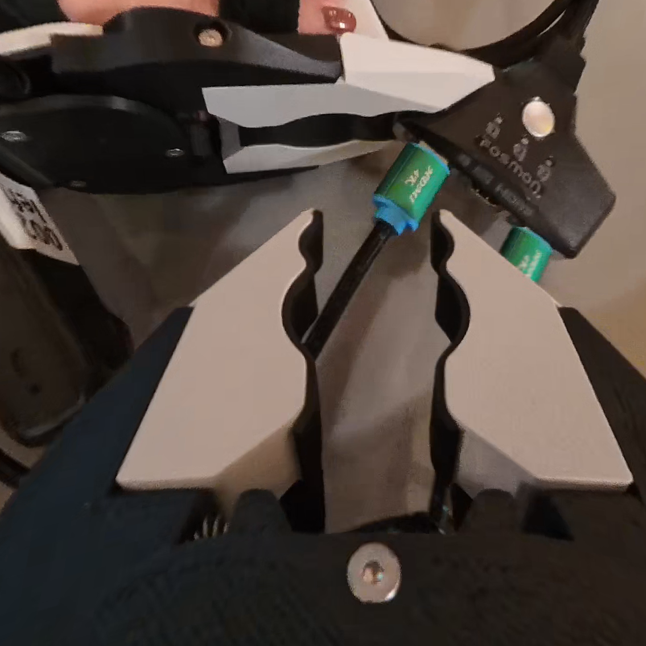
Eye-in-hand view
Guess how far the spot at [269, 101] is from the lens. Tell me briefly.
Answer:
Depth: 13.3 centimetres.
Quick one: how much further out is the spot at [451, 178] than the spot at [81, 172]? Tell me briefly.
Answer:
4.5 centimetres farther.
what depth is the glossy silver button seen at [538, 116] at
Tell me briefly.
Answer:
Roughly 16.1 centimetres from the viewpoint.
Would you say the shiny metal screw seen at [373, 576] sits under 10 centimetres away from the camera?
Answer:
yes
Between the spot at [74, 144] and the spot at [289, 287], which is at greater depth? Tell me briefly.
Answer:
the spot at [74, 144]
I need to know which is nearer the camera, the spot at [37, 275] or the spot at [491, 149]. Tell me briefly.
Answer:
The spot at [37, 275], by the look of it.
